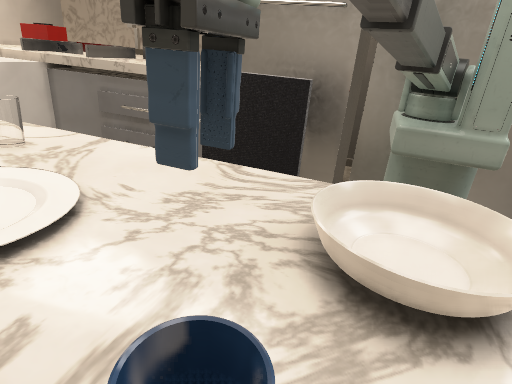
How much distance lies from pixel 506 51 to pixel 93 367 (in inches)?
40.10

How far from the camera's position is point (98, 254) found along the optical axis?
1.349ft

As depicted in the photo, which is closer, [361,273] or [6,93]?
[361,273]

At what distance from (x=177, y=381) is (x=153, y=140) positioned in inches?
83.67

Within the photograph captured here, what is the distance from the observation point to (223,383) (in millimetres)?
219

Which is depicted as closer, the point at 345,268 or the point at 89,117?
the point at 345,268

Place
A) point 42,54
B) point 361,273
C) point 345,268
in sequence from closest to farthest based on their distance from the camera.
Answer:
point 361,273 < point 345,268 < point 42,54

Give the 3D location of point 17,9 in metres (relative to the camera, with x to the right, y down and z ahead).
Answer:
(-2.275, -1.741, 3.097)

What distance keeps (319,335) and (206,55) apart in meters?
0.275

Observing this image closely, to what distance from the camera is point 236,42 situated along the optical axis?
23.9 centimetres

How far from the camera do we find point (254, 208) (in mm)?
569

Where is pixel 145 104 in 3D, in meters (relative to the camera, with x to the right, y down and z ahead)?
(-0.719, -0.569, 2.112)

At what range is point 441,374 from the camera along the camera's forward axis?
0.291 metres

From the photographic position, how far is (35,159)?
2.305 feet

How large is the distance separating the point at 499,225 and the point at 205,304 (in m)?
0.410

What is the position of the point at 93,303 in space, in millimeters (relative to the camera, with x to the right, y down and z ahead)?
(-167, 115, 334)

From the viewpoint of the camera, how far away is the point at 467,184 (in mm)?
1022

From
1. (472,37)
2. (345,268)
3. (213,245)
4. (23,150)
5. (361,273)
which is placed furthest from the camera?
(472,37)

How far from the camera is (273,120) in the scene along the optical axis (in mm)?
1397

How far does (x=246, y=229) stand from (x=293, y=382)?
0.254 m

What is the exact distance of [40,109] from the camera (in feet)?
7.696

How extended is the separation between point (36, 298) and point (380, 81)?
5.683 feet

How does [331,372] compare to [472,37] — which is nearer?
[331,372]
